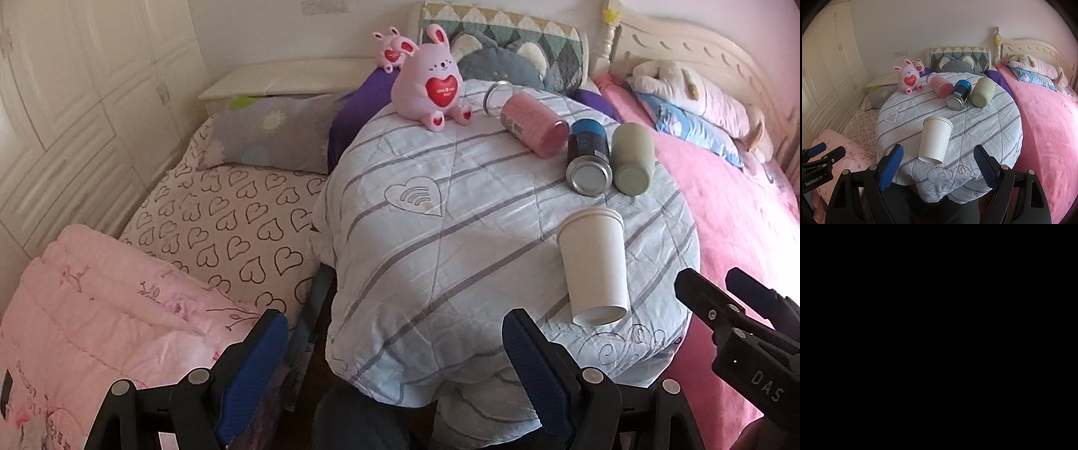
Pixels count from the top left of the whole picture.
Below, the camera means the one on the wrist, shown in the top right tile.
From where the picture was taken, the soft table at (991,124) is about 11.2 inches away.
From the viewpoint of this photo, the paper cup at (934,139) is 8.4 inches away.
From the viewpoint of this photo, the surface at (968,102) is 14.8 inches away.
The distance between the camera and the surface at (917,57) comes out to 52.2 inches.
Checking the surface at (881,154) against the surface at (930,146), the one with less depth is the surface at (930,146).
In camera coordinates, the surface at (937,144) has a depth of 8.3 inches.
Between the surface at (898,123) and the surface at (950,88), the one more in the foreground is the surface at (898,123).
